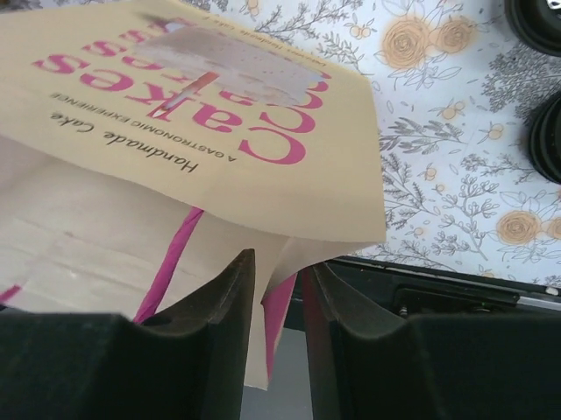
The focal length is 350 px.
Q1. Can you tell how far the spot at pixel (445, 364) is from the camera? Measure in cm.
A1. 3 cm.

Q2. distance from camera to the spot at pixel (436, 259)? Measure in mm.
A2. 394 mm.

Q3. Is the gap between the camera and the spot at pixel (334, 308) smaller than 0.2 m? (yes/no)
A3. Yes.

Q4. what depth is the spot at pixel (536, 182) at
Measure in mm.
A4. 334 mm.

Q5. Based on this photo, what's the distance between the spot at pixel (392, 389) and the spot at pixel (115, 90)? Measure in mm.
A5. 170 mm.

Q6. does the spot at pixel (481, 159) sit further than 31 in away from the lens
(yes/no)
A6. No.

